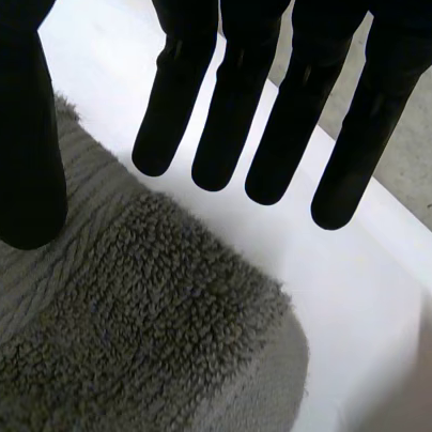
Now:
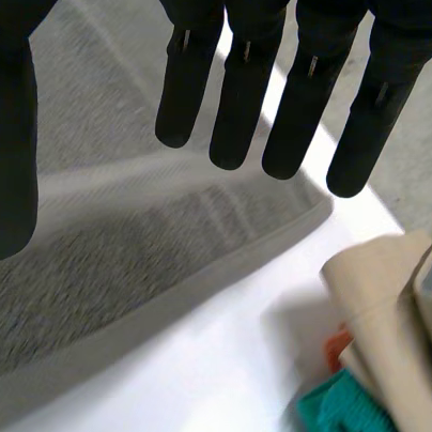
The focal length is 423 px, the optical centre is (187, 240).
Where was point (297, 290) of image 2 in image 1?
[368, 379]
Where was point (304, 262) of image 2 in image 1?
[362, 325]
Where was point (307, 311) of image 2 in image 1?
[393, 415]
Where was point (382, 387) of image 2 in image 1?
out of view
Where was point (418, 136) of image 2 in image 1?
out of view
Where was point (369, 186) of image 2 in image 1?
[391, 194]
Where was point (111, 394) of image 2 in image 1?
out of view
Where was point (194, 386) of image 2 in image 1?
out of view
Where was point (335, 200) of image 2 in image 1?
[367, 220]
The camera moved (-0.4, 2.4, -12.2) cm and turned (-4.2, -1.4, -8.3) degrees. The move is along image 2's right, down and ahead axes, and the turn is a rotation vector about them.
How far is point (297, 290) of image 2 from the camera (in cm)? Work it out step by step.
Match in image 1: (368, 379)
Lens distortion: small
With the camera's turn undone = (368, 379) rotated by (4.2, 1.4, 8.3) degrees = (356, 372)
Shift in y = 372 − 290 = 82 px
Pixels from centre = 372 − 240 = 132 px
Depth = (focal length × move down − pixels from centre × move ahead) ÷ shift = (423 × 2.4 − 132 × (-12.2)) ÷ 82 = (1015.2 − (-1610.4)) ÷ 82 = 2625.6 ÷ 82 = 32.0 cm
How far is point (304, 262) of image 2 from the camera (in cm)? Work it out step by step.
Match in image 1: (362, 325)
Lens distortion: small
With the camera's turn undone = (362, 325) rotated by (4.2, 1.4, 8.3) degrees = (360, 319)
Shift in y = 319 − 262 = 57 px
Pixels from centre = 319 − 240 = 79 px
Depth = (focal length × move down − pixels from centre × move ahead) ÷ shift = (423 × 2.4 − 79 × (-12.2)) ÷ 57 = (1015.2 − (-963.8)) ÷ 57 = 1979 ÷ 57 = 34.7 cm
